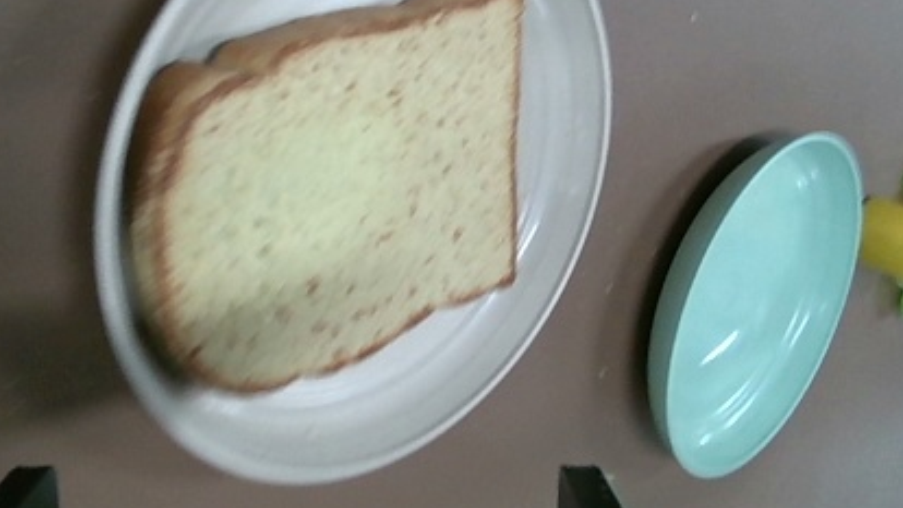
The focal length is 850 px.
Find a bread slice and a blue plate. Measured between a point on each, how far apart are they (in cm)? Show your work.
Bread slice: pixel (326, 171), depth ≈ 25.5 cm
Blue plate: pixel (757, 284), depth ≈ 49.7 cm
Offset in the image plane ≈ 25.3 cm
Depth offset = 49.7 - 25.5 = 24.2 cm
Distance = √(offset in the image plane² + depth offset²) = √(25.3² + 24.2²) = 35.0 cm
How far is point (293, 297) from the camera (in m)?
0.255
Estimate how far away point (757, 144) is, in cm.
46.4
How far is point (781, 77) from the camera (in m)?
0.463
